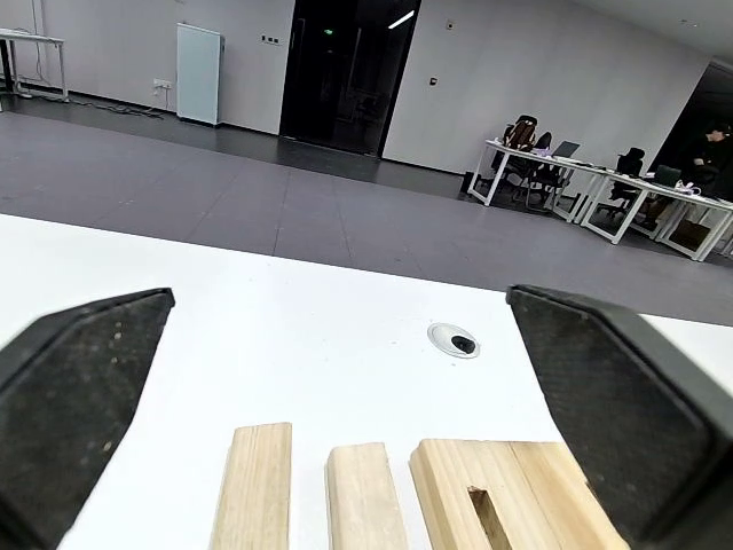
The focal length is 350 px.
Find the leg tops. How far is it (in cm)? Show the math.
Position in the image: (253, 494)
Endpoints: (221, 485), (290, 487)
Size in the image = √((290 - 221)² + (487 - 485)²) = 69 px
Physical size ≈ 3.9 cm
Distance = focal length · physical size / size in the image = 350 · 3.9 / 69 = 19.8 cm
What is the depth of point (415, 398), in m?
0.319
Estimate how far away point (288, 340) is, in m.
0.348
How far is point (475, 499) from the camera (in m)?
0.228
